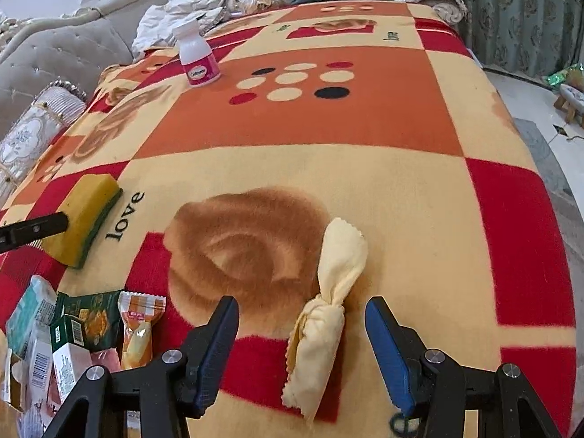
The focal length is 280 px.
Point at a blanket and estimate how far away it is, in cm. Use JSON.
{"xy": [338, 131], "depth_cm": 21.3}
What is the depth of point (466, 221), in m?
0.145
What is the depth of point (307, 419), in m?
0.103
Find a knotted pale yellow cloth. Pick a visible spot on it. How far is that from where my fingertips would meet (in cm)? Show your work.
Where the fingertips would meet: at (298, 309), depth: about 12.9 cm
Knotted pale yellow cloth: at (325, 308), depth: about 11.8 cm
Forward = object depth - fingertip depth = 11.8 - 12.9 = -1.1 cm
Right of the fingertips: about 1.2 cm
Down from the fingertips: about -0.3 cm
Total distance = sqrt(forward^2 + right^2 + down^2) = sqrt((-1.1)^2 + 1.2^2 + (-0.3)^2) = 1.7 cm
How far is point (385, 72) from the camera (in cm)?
26.7
